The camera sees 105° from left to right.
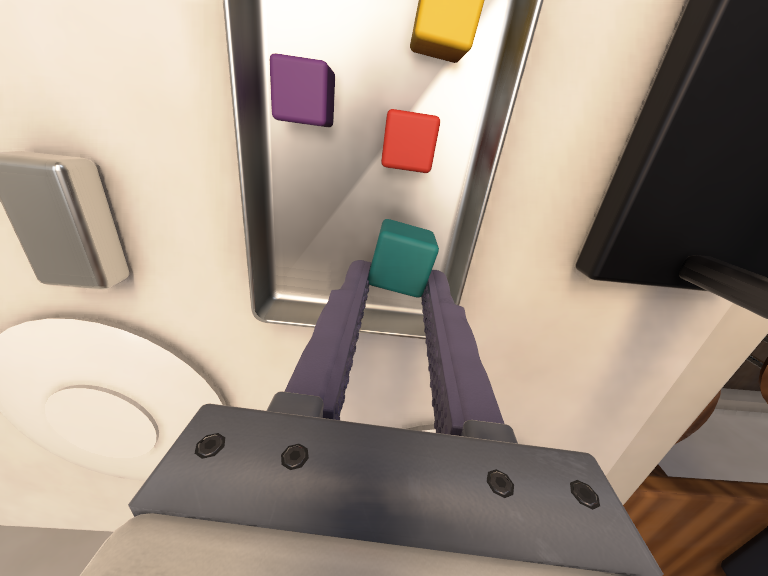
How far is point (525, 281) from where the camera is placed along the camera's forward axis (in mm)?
244

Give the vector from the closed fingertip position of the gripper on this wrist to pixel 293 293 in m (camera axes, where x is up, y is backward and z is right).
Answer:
(-0.010, -0.077, -0.082)

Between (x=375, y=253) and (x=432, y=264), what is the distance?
0.03 m

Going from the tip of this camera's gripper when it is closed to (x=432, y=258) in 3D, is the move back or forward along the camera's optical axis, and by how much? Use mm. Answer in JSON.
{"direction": "back", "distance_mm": 24}

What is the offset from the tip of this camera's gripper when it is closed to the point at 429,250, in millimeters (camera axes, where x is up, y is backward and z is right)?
(13, 26, 14)

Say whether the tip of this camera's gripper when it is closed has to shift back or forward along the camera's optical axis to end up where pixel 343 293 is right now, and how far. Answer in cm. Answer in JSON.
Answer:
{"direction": "back", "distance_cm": 4.1}

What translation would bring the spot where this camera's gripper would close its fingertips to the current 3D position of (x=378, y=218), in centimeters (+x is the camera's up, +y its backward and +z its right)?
(4.5, -4.9, -1.1)

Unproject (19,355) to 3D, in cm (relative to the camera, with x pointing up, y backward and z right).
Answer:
(-5.9, -25.9, -31.7)

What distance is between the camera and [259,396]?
30.4cm

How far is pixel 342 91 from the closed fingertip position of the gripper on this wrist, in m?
0.12

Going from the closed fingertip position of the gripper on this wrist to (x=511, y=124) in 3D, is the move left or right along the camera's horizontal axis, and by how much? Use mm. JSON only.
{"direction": "right", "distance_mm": 75}

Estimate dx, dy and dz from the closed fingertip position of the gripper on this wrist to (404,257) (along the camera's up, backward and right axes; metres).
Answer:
(0.010, 0.024, 0.003)

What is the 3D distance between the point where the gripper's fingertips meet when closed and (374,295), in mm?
80

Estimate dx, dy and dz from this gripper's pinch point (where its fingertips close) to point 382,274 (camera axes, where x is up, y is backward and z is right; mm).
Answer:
(2, 19, -8)

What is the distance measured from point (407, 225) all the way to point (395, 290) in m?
0.04

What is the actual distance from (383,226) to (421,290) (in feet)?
0.12

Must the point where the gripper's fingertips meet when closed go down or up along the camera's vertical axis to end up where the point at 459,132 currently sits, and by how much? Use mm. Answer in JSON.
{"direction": "up", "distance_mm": 95}

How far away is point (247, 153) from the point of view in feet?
0.57

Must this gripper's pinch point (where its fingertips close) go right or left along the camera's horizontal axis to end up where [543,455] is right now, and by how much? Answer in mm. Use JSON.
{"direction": "right", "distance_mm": 24}

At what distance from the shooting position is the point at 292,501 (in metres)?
0.05
